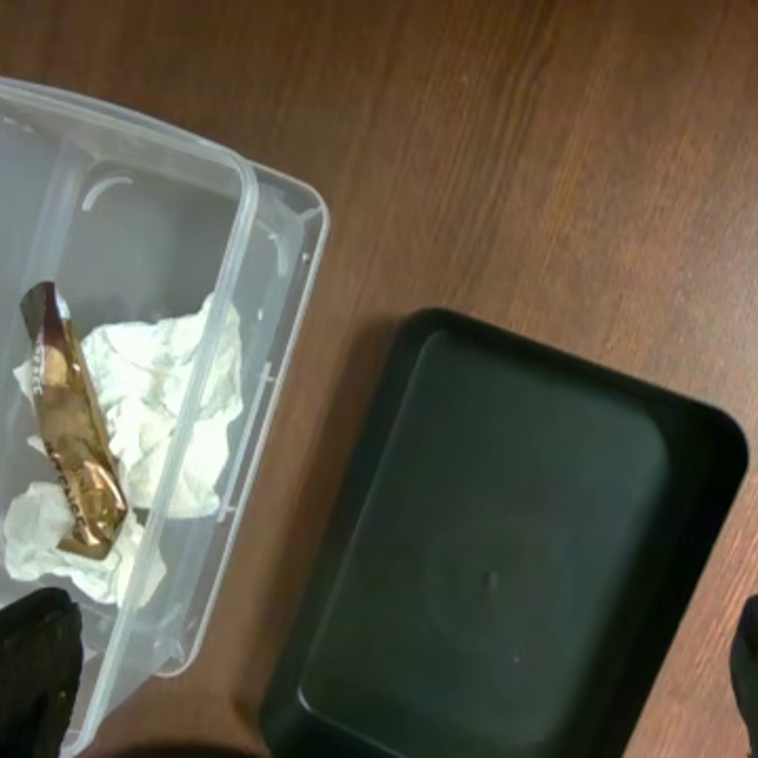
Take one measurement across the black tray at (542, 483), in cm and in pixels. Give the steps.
True span ≈ 20.2 cm
Edges: (331, 522), (669, 645)
Span in pixels = √((669 − 331)² + (645 − 522)²) = 360 px
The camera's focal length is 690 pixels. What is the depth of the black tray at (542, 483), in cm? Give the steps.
Depth = focal length × true span ÷ span in pixels = 690 × 20.2 ÷ 360 = 38.7 cm
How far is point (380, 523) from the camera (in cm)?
40.7
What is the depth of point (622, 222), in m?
0.374
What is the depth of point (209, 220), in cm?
42.6
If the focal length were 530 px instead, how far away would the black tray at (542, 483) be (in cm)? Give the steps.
Depth = focal length × true span ÷ span in pixels = 530 × 20.2 ÷ 360 = 29.7 cm
